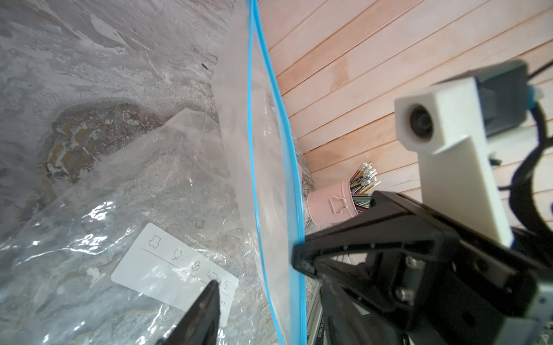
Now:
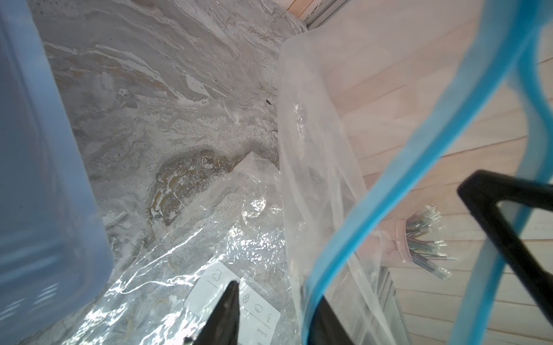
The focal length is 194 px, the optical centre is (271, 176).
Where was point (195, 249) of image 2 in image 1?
[121, 215]
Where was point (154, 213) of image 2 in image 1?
[53, 170]
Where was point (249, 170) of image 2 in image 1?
[188, 132]
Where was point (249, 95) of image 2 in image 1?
[180, 54]
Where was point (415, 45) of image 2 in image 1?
[341, 21]
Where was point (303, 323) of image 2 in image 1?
moved
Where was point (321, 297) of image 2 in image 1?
on the gripper
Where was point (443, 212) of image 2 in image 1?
[378, 172]
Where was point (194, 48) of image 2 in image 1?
out of view
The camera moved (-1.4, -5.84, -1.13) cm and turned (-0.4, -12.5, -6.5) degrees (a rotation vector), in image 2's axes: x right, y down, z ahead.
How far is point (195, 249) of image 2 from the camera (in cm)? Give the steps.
Match in image 1: (121, 215)
Lens distortion: small
With the camera's turn undone = (121, 215) rotated by (0.4, 12.5, 6.5) degrees = (177, 196)
Parallax in y = 196 − 249 = -53 px
Pixels from centre = 196 − 176 = 20 px
Depth = (focal length × move down − pixels from centre × move ahead) ÷ parallax = (194 × (-5.84) − 20 × (-1.13)) ÷ (-53) = (-1132.96 − (-22.6)) ÷ (-53) = -1110.36 ÷ (-53) = 21.0 cm
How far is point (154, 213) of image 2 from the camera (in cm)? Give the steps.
Match in image 1: (53, 170)
Lens distortion: small
With the camera's turn undone = (53, 170) rotated by (0.4, 12.5, 6.5) degrees = (132, 152)
Parallax in y = 152 − 213 = -61 px
Pixels from centre = 152 − 176 = -24 px
Depth = (focal length × move down − pixels from centre × move ahead) ÷ parallax = (194 × (-5.84) − (-24) × (-1.13)) ÷ (-61) = (-1132.96 − 27.12) ÷ (-61) = -1160.08 ÷ (-61) = 19.0 cm
